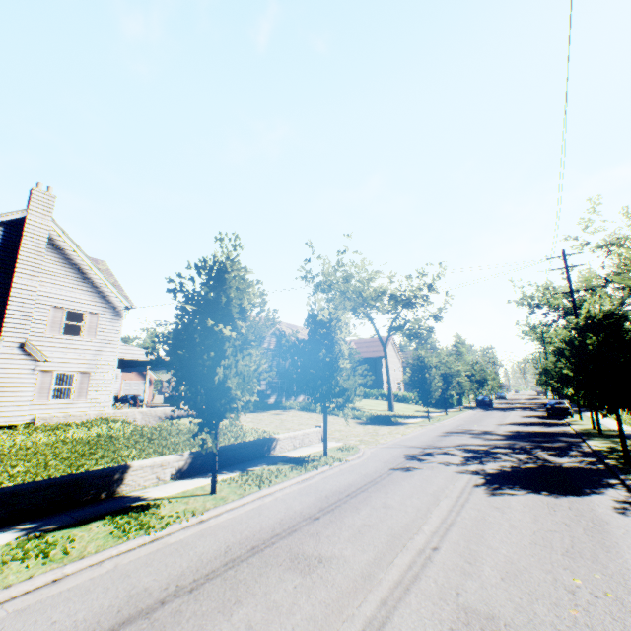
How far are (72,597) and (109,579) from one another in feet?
1.75

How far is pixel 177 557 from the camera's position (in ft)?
18.9

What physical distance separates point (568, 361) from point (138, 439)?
20.4 meters

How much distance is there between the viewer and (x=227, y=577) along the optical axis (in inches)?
202

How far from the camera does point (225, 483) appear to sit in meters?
9.91

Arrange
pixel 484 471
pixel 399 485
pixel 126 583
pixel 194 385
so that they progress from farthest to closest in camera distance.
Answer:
pixel 484 471 > pixel 399 485 > pixel 194 385 > pixel 126 583

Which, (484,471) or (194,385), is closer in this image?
(194,385)

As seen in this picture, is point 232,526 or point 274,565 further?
point 232,526

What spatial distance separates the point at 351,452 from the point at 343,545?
8796 mm

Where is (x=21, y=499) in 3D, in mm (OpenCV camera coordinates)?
(-6890, 4305, 7387)

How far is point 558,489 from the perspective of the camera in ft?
30.5

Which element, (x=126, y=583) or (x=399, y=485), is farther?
(x=399, y=485)

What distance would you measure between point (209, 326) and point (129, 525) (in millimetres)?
4893

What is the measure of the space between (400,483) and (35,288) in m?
19.6

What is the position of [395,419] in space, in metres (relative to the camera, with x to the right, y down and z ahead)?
(7.41, 9.59, 29.09)

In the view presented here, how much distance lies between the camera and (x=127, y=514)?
750 centimetres

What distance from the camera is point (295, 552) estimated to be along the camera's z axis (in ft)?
19.2

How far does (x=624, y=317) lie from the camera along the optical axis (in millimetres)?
11977

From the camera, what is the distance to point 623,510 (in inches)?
301

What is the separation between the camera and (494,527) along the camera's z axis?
6.75 meters

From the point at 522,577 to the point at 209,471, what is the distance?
31.7ft

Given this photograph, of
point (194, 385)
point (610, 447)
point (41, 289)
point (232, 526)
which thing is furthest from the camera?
point (41, 289)

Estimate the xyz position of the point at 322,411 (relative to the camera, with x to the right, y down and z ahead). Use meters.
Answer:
(0.35, 4.50, 14.77)
